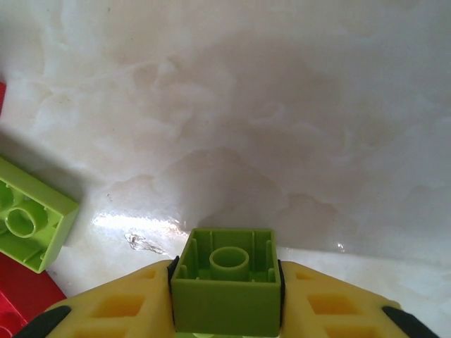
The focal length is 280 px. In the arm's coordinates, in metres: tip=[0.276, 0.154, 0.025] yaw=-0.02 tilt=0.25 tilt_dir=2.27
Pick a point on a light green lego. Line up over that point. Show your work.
Light green lego: pixel (225, 282)
Where the gripper would land: (227, 276)
Error right in the image ~ 0.002 m
Error up in the image ~ 0.007 m, after correcting for the viewing angle (in raw pixels, the point is below the landing spot)
Image right, in the arm's axes = (cos(yaw), sin(yaw)) = (cos(-0.02), sin(-0.02)) = (1.000, -0.020)
Image up, in the arm's axes = (-sin(yaw), cos(yaw)) = (0.020, 1.000)
Move = error right * image right + error up * image up = 0.002 * (1.000, -0.020) + 0.007 * (0.020, 1.000) = (0.002, 0.007) m
Target = tip + move = (0.276, 0.154) + (0.002, 0.007) = (0.278, 0.161) m
Distance to move = sqrt(0.002**2 + 0.007**2) = 0.007 m
Lined up already (within 0.02 m)? 0.007 < 0.02, so yes
